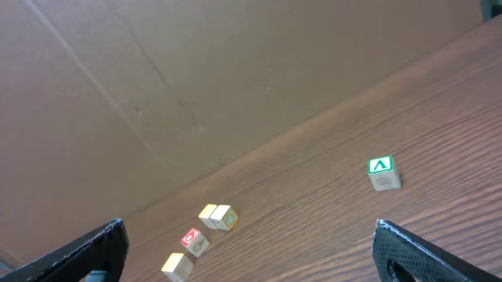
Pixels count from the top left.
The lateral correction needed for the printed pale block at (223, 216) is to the left.
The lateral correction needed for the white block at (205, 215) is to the left.
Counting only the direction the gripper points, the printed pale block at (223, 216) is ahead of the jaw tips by 26.1 centimeters.
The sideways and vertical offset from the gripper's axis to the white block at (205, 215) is 8.0 centimeters left and 24.0 centimeters down.
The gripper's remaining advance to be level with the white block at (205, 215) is 28.6 centimeters.
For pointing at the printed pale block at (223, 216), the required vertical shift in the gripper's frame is down.
